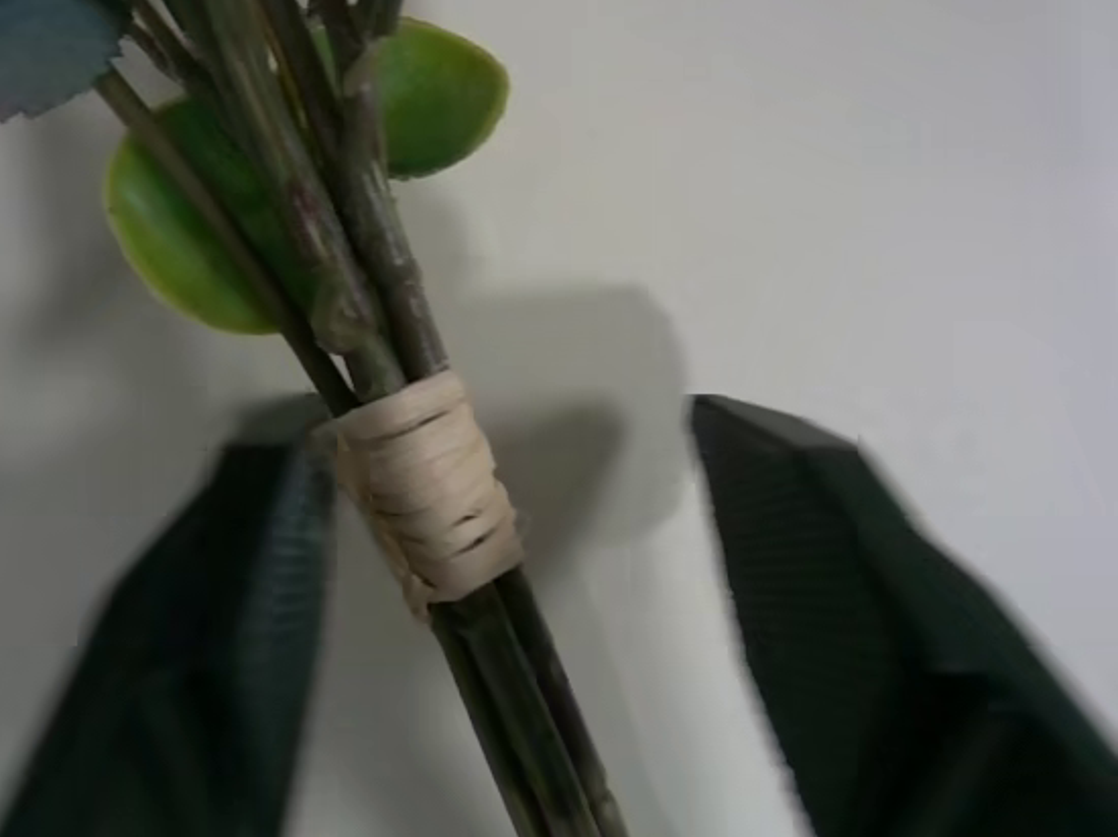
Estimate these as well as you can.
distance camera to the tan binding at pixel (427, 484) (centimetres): 8.6
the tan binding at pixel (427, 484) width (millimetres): 16
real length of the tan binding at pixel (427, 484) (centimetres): 2.3
